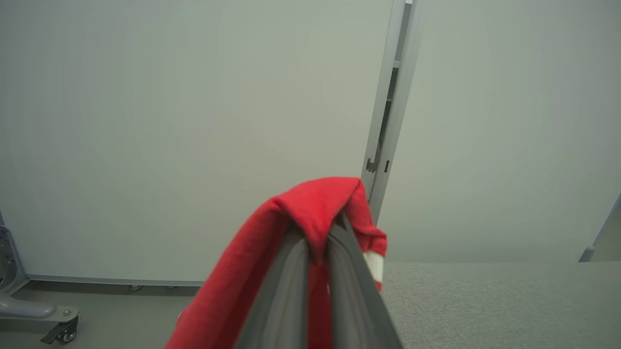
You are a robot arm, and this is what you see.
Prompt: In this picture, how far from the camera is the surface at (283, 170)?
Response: 64.0 centimetres

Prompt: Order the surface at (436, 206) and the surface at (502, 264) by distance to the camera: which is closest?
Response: the surface at (502, 264)

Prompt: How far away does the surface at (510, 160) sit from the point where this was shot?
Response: 71.1 centimetres

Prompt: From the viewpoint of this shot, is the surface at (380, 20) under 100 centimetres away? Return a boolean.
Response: true

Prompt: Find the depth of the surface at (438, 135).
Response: 66.3 centimetres

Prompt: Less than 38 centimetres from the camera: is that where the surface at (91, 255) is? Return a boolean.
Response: false

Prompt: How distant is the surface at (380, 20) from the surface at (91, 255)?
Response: 98.4 centimetres

